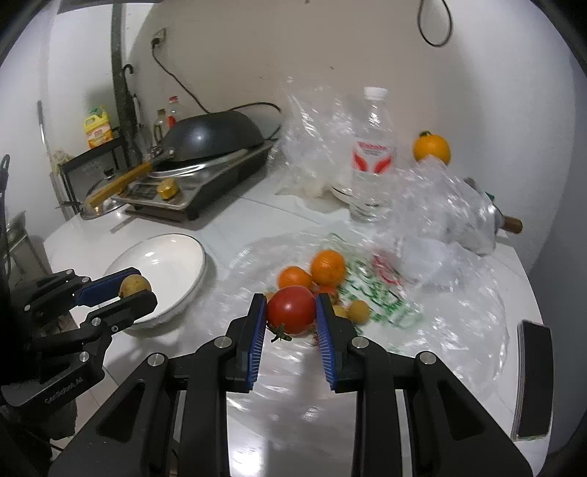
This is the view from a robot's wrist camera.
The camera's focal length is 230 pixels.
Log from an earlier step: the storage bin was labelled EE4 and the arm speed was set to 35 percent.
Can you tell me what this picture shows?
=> Robot grippers work over a white table with round red and orange produce on a plastic bag, a white dish, a clear bottle and a wok on a stove.
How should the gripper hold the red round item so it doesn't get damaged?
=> Gently, with a light squeeze
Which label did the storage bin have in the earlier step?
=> The storage bin was labelled EE4.
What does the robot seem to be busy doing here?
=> Picking up and sorting produce
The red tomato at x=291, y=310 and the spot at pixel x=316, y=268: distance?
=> about 14.3 cm
